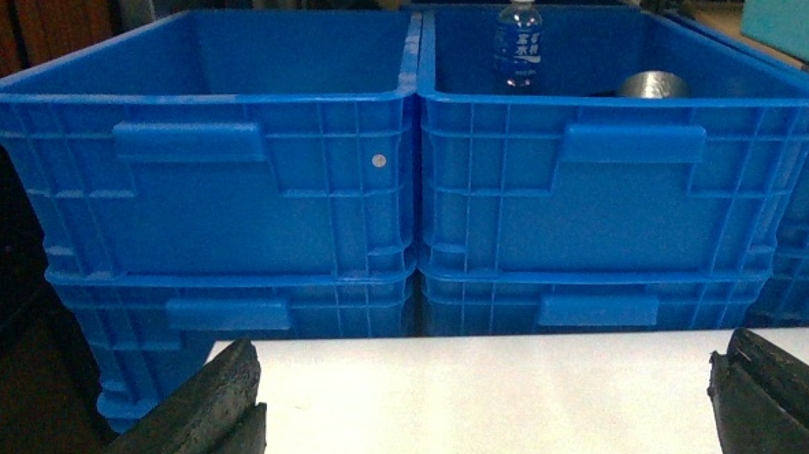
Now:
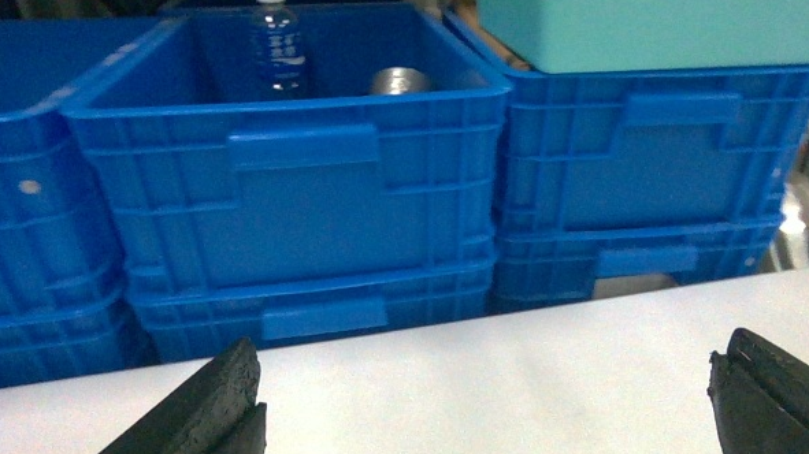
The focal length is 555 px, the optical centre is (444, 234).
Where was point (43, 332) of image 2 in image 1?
[348, 295]
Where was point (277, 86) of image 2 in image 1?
[510, 82]
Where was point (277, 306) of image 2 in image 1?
[556, 295]
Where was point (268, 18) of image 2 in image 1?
[516, 16]
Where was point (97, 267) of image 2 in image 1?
[405, 239]
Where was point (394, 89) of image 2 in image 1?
[656, 92]
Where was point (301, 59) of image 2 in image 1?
[539, 58]
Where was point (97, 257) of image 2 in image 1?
[406, 231]
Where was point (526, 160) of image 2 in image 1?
out of view
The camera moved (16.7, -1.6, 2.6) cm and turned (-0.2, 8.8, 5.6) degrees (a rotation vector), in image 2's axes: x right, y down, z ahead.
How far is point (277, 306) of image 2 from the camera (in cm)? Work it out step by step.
Match in image 1: (556, 295)
Lens distortion: small
With the camera's turn undone = (556, 295) rotated by (0.2, -8.8, -5.6) degrees = (475, 285)
Parallax in x = 475 - 277 = 198 px
Pixels from centre = 475 - 444 = 31 px
Depth = (focal length · move right - pixels from centre · move ahead) / parallax = (555 · 16.7 - 31 · 2.6) / 198 = (9268.5 - 80.6) / 198 = 9187.9 / 198 = 46.4 cm
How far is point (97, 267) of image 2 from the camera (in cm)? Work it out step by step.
Match in image 1: (405, 239)
Lens distortion: small
With the camera's turn undone = (405, 239) rotated by (0.2, -8.8, -5.6) degrees = (318, 245)
Parallax in x = 318 - 97 = 221 px
Pixels from centre = 318 - 444 = -126 px
Depth = (focal length · move right - pixels from centre · move ahead) / parallax = (555 · 16.7 - (-126) · 2.6) / 221 = (9268.5 - (-327.6)) / 221 = 9596.1 / 221 = 43.4 cm
